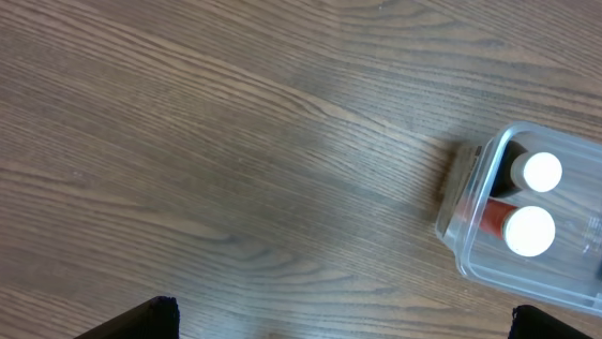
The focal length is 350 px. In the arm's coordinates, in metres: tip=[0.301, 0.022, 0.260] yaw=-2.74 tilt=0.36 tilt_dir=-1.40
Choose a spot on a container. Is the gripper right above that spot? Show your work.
Container: at (557, 277)
Going straight down, the gripper lands at: (320, 200)
Error right in the picture ≈ 0.269 m
Error up in the picture ≈ -0.087 m
Picture right, in the arm's axes = (cos(yaw), sin(yaw)) = (cos(-2.74), sin(-2.74)) = (-0.920, -0.391)
Picture up, in the arm's axes = (-sin(yaw), cos(yaw)) = (0.391, -0.920)
Move = error right × picture right + error up × picture up = 0.269 × (-0.920, -0.391) + (-0.087) × (0.391, -0.920) = (-0.281, -0.025) m
Goal = tip + move = (0.301, 0.022) + (-0.281, -0.025) = (0.020, -0.003) m
Length of the move = √((-0.281)² + (-0.025)²) = 0.282 m
Lined up (within 0.02 m)? 0.282 ≥ 0.02, so no
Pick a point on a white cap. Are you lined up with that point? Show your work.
White cap: at (528, 225)
Going straight down, the gripper lands at: (320, 200)
Error right in the picture ≈ 0.136 m
Error up in the picture ≈ 0.000 m
Picture right, in the arm's axes = (cos(yaw), sin(yaw)) = (cos(-2.74), sin(-2.74)) = (-0.920, -0.391)
Picture up, in the arm's axes = (-sin(yaw), cos(yaw)) = (0.391, -0.920)
Move = error right × picture right + error up × picture up = 0.136 × (-0.920, -0.391) + 0.000 × (0.391, -0.920) = (-0.125, -0.053) m
Goal = tip + move = (0.301, 0.022) + (-0.125, -0.053) = (0.176, -0.031) m
Length of the move = √((-0.125)² + (-0.053)²) = 0.136 m
Lined up (within 0.02 m)? 0.136 ≥ 0.02, so no
